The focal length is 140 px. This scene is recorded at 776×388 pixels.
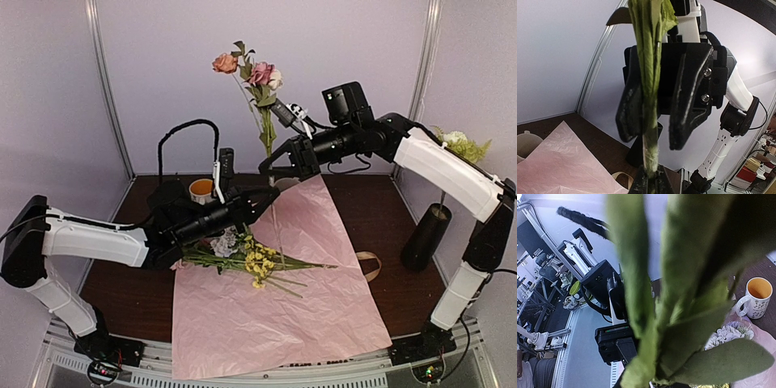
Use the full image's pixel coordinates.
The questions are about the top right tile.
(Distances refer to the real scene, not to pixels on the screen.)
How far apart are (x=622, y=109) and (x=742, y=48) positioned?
72.8cm

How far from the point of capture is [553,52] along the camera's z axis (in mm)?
462

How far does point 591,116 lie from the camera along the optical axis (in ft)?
2.582

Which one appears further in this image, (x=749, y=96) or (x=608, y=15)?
(x=608, y=15)

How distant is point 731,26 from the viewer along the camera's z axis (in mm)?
542

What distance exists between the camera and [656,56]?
2.54 inches

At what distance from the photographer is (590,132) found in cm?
64.1

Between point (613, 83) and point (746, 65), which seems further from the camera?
point (613, 83)

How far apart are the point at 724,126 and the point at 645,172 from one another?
1.266ft

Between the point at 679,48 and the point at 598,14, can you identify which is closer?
the point at 679,48

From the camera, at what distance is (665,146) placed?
686mm

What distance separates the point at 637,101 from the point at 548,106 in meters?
0.700

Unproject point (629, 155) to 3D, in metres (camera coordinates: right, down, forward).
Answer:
(-0.090, 0.237, 0.561)

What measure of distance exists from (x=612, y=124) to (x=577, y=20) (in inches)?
22.83

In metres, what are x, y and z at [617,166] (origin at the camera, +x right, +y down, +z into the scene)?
(-0.133, 0.269, 0.501)

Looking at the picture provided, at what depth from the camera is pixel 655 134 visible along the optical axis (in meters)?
0.074

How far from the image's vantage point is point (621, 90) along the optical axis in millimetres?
725

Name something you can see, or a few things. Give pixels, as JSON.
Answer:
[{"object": "cream mug", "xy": [525, 146]}]
